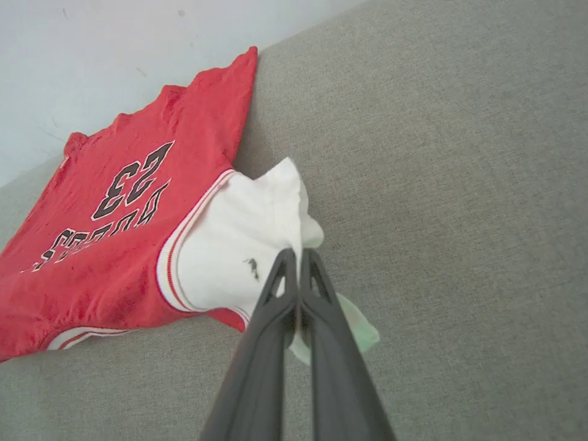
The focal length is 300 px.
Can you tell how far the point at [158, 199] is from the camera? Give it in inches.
It's 10.4 in away.
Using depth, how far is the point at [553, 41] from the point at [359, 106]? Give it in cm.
16.6 cm or so.
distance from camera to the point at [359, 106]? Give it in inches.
10.5 in.
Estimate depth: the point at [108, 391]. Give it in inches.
9.3 in from the camera.
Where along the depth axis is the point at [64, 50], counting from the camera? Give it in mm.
Around 485 mm.
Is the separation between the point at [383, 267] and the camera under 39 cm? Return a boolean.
True
